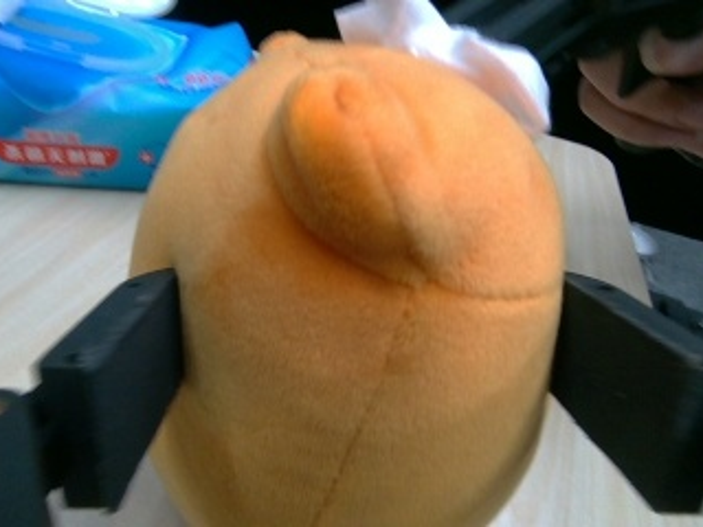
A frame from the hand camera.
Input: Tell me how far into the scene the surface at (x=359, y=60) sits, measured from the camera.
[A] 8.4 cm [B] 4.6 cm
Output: A
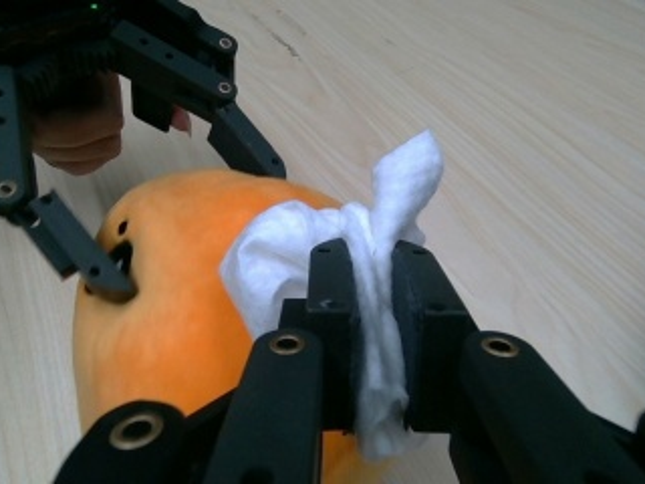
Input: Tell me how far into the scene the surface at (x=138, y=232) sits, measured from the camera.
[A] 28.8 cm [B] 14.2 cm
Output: B
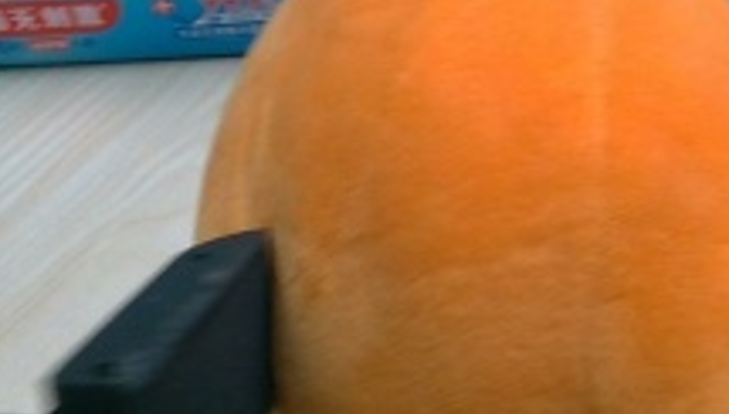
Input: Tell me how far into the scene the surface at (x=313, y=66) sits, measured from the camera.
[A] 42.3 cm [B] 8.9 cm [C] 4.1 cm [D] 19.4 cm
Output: B
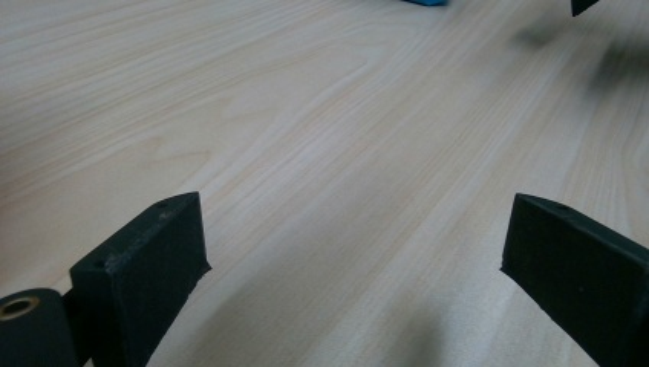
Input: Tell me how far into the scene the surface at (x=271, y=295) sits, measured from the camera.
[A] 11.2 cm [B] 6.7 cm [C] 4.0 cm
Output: A
